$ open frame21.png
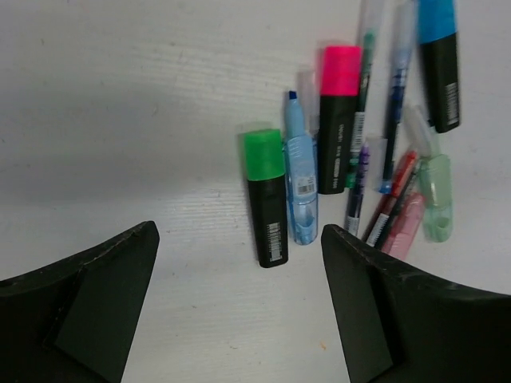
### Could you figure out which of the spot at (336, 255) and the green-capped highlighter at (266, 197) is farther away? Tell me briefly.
I think the green-capped highlighter at (266, 197).

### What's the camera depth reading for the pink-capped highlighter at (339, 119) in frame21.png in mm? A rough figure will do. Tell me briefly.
I'd say 222 millimetres.

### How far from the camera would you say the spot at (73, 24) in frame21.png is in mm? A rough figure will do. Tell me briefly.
It's 177 millimetres away.

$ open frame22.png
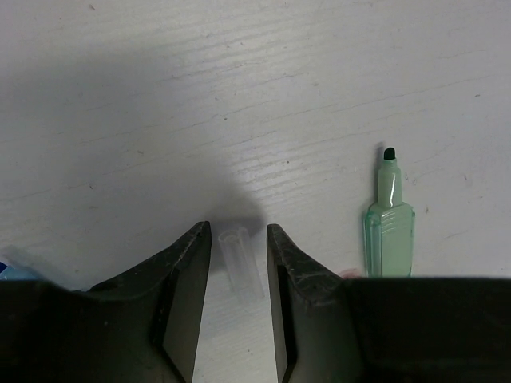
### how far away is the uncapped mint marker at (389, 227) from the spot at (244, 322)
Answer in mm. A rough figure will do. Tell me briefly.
Somewhere around 94 millimetres.

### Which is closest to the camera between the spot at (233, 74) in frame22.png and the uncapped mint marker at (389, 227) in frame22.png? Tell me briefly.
The closer one is the spot at (233, 74) in frame22.png.

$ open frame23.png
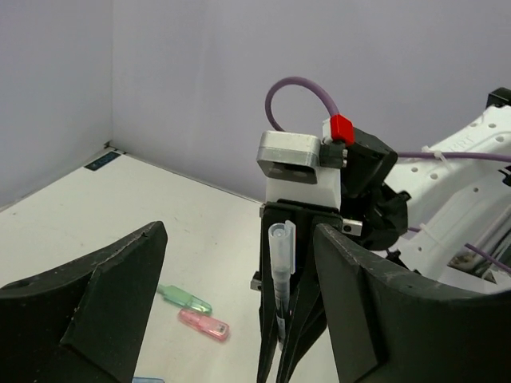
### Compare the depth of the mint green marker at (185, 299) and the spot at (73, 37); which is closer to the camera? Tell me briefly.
The mint green marker at (185, 299) is the nearer one.

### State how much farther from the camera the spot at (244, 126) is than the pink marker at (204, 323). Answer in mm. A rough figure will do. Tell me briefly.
Depth difference is 287 millimetres.

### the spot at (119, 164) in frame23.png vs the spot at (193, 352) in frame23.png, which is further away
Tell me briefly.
The spot at (119, 164) in frame23.png is more distant.

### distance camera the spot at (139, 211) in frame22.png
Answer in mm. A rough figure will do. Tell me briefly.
138 millimetres or so.

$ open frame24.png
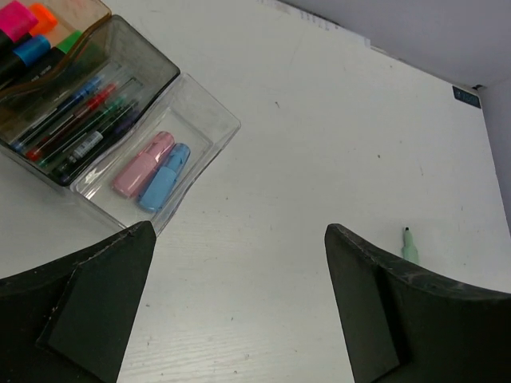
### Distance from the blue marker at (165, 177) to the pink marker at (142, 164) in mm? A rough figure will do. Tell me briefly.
Roughly 27 millimetres.

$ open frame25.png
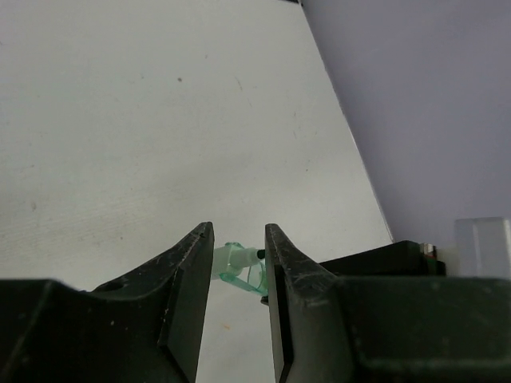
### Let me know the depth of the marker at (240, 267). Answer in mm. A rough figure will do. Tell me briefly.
206 millimetres, roughly.

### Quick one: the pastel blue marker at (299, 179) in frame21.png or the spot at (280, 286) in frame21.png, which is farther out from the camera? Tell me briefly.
The spot at (280, 286) in frame21.png is deeper.

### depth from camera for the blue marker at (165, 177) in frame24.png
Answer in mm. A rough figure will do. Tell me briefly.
Around 330 millimetres.

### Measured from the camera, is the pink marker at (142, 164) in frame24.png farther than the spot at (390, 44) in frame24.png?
no

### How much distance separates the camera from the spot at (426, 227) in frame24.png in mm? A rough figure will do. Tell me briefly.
About 544 millimetres from the camera.

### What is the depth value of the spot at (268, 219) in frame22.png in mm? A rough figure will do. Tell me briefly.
157 millimetres, roughly.

